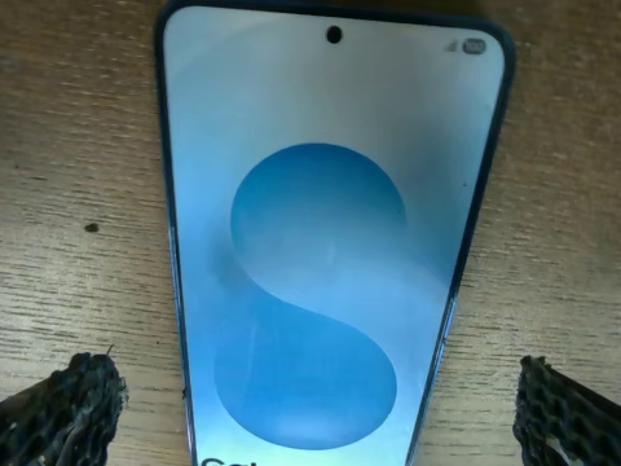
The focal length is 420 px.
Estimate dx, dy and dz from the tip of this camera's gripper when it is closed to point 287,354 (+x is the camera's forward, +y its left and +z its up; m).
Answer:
(0.030, 0.009, -0.002)

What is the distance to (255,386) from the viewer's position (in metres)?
0.13

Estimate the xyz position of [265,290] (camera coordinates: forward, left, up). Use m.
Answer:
(0.116, 0.012, -0.016)

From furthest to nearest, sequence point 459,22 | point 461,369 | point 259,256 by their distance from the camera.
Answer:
point 461,369 > point 259,256 > point 459,22

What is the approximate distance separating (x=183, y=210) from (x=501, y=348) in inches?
4.11

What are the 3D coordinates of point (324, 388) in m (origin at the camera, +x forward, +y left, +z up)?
(0.130, -0.004, -0.048)

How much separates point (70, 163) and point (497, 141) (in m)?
0.11

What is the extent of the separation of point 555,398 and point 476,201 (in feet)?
0.15

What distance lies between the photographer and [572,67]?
3.73 inches

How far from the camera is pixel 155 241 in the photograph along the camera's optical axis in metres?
0.12

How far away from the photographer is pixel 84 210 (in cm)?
12.0

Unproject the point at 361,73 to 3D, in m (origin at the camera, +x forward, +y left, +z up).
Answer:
(0.093, -0.011, 0.035)

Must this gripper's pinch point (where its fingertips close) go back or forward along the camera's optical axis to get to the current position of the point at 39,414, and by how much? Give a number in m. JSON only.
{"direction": "back", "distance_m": 0.023}

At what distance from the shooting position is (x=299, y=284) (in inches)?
4.50

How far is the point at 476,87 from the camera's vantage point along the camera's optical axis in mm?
92

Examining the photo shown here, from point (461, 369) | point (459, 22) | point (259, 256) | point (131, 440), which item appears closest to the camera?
point (459, 22)

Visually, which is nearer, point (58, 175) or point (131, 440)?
point (58, 175)

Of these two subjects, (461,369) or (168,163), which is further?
(461,369)

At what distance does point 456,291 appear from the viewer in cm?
11.6

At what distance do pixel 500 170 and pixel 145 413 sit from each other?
0.14 metres

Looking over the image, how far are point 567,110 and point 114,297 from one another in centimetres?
13.6

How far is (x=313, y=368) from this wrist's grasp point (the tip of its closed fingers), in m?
0.03

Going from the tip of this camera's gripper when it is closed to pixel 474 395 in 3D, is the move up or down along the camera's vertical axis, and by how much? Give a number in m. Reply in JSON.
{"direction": "down", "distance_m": 0.021}

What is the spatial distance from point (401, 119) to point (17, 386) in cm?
15.8

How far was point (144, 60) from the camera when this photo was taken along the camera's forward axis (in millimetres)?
101

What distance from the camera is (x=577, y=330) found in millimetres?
125

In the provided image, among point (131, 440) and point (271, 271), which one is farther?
point (131, 440)
